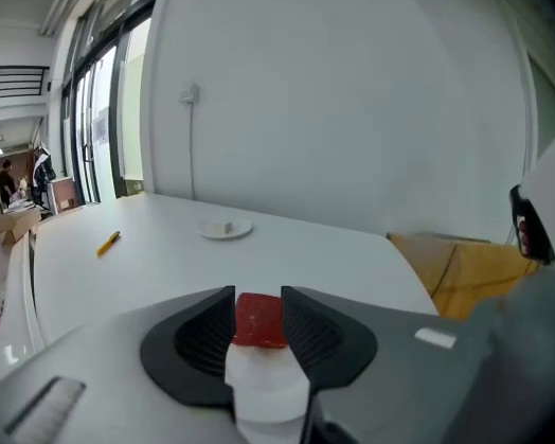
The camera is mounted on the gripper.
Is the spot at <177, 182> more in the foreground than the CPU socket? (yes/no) The camera can't see the CPU socket from here.
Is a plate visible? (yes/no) yes
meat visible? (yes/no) no
